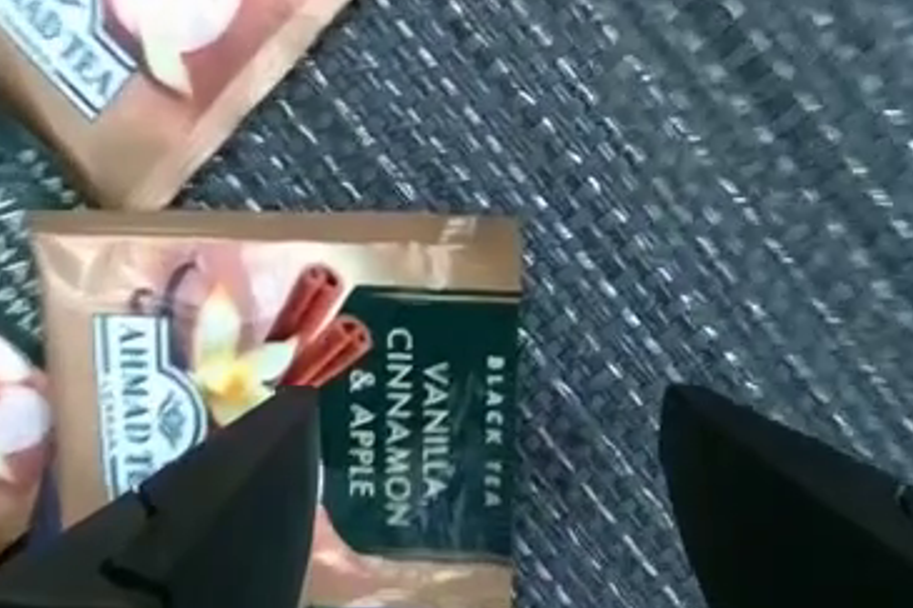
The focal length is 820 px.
Compared with the fingertips, the tan sachet seen at (208, 304) sits off to the side by 4.6 cm to the left.
The fingertips would come level with the tan sachet seen at (208, 304) after a forward move of 2.4 cm.
On the wrist cam picture, the tan sachet seen at (208, 304) is away from where the fingers aim, vertically, by 0.6 cm up.
